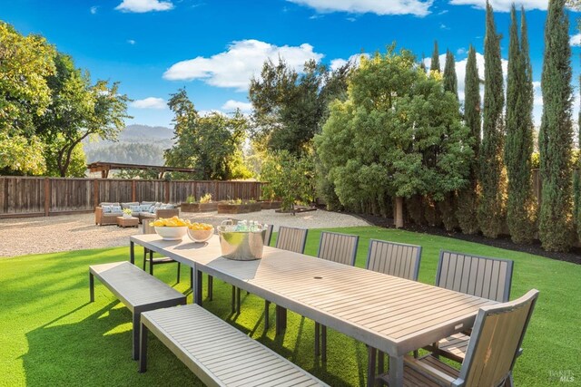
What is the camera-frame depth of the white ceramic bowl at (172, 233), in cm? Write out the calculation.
Edges: (155, 232), (187, 232)
Physical span across the line of sight ≈ 37.6 cm
Span in pixels = 187 − 155 = 32 px
Focal length ≈ 360 px
Distance = focal length × physical span ÷ span in pixels = 360 × 37.6 ÷ 32 = 423.0 cm
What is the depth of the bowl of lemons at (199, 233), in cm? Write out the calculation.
Edges: (187, 231), (214, 231)
Physical span across the line of sight ≈ 30.4 cm
Span in pixels = 214 − 187 = 27 px
Distance = focal length × physical span ÷ span in pixels = 360 × 30.4 ÷ 27 = 405.3 cm
